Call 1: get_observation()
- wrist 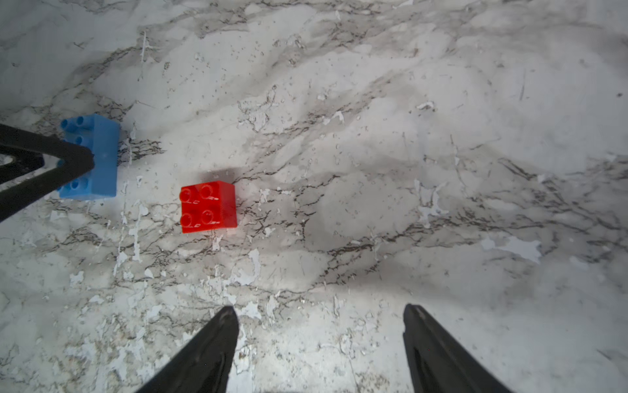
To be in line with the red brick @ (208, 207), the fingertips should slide 7.5 cm left.
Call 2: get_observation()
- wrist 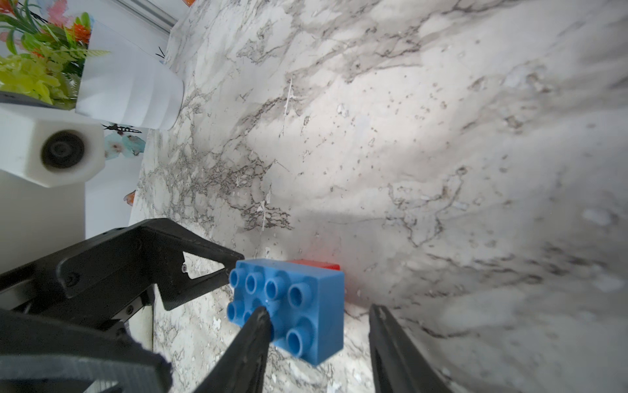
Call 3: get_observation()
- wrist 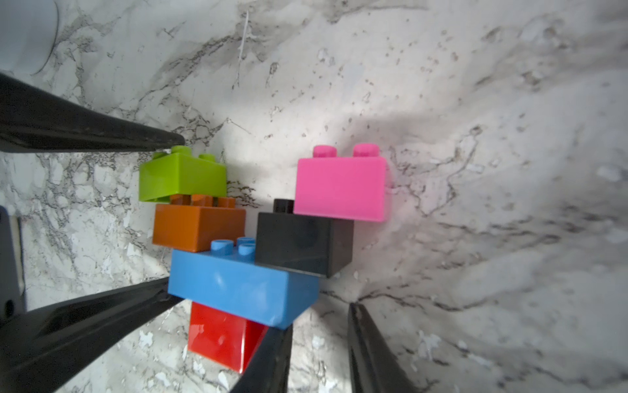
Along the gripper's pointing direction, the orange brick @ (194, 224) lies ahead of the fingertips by 2.1 cm.
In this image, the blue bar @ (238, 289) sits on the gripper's left.
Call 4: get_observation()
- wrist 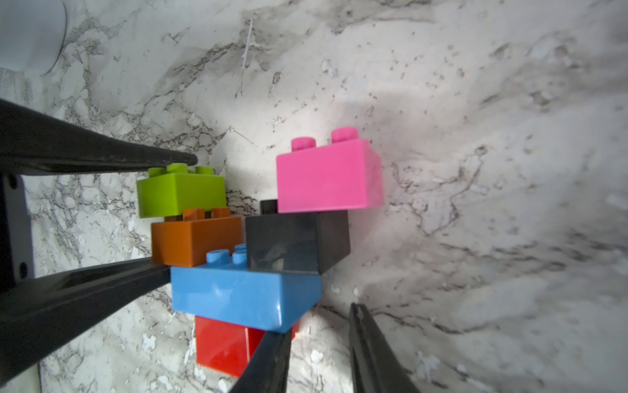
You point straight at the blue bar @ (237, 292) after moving 3.0 cm left and 2.0 cm up.
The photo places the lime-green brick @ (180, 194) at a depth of 10.6 cm.
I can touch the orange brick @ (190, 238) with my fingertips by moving 5.6 cm left, 2.8 cm up and 1.6 cm forward.
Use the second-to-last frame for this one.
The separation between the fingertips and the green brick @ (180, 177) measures 9.0 cm.
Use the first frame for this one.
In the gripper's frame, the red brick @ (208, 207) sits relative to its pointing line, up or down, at 1.4 cm up.
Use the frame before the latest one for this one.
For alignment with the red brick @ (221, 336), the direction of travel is left.
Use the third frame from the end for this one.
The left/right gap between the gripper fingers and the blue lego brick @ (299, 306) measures 0.7 cm left.
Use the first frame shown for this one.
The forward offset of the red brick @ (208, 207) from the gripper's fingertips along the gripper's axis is 6.8 cm.
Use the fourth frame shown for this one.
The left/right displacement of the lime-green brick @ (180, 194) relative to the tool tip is 6.6 cm left.
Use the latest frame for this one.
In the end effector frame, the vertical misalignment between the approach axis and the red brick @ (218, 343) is 0.8 cm down.
